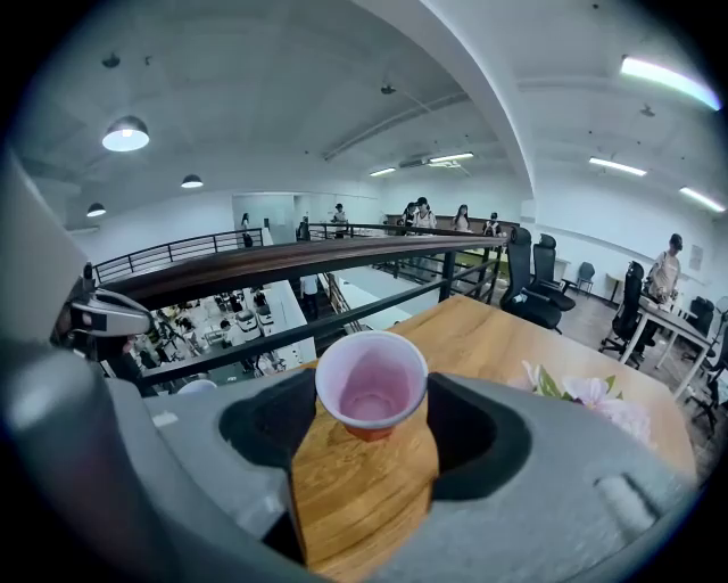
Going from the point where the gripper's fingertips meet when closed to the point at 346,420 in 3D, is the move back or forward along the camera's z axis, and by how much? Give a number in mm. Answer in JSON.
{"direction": "back", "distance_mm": 33}

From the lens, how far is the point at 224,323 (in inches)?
159.42

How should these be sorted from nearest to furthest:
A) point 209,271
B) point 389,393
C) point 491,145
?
point 389,393 < point 209,271 < point 491,145

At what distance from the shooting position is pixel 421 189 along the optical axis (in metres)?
5.578

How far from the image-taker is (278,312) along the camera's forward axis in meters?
4.381

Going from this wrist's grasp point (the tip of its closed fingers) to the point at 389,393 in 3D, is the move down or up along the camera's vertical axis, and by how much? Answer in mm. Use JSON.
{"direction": "down", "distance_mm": 24}

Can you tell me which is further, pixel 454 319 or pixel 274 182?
pixel 274 182

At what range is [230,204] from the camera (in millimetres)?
3897

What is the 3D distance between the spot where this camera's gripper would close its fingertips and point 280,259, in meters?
0.326

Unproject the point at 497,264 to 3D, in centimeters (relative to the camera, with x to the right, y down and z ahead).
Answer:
(149.4, -27.0, 171.6)

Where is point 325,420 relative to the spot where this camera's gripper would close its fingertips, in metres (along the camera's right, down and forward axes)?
(-0.061, 0.159, 0.125)

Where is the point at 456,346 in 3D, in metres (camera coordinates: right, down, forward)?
(0.234, 0.156, 0.415)

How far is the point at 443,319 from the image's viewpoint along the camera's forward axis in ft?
1.772

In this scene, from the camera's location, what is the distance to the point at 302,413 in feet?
0.240

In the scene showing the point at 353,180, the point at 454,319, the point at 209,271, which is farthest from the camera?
the point at 353,180

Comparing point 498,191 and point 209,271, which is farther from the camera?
point 498,191

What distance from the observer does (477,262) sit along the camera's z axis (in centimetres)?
198.2

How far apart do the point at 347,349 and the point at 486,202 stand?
237.33 inches

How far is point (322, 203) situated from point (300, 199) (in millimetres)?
778

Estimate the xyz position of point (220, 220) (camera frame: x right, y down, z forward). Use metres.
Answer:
(-4.263, -1.946, 3.862)

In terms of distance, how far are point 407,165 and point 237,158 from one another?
5.153 m

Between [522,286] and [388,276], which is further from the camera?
[388,276]

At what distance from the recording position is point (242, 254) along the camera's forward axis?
11.96 inches

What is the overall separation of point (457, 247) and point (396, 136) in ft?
15.773

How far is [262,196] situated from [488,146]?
649.6 centimetres

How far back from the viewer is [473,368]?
341mm

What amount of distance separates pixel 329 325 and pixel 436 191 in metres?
6.319
